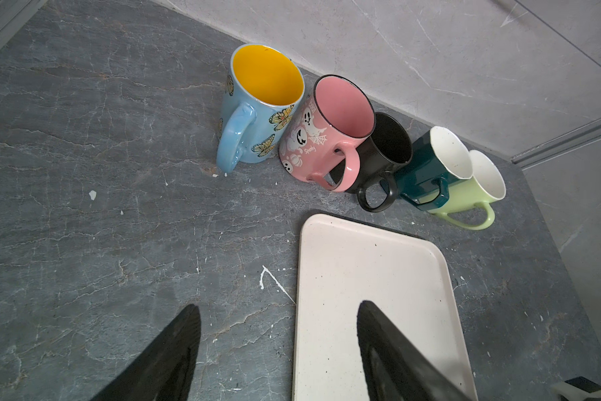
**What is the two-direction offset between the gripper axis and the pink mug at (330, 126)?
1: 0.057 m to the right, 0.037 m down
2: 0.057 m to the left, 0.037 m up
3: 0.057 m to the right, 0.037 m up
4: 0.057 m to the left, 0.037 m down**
3

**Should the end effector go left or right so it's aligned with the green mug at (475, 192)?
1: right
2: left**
1

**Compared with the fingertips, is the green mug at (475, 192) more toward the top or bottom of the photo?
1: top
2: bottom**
1

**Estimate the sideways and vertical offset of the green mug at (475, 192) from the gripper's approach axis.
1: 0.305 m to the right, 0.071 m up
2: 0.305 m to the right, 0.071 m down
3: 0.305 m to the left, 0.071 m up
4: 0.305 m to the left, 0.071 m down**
2

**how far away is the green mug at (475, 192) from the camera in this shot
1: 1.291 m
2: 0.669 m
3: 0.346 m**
3

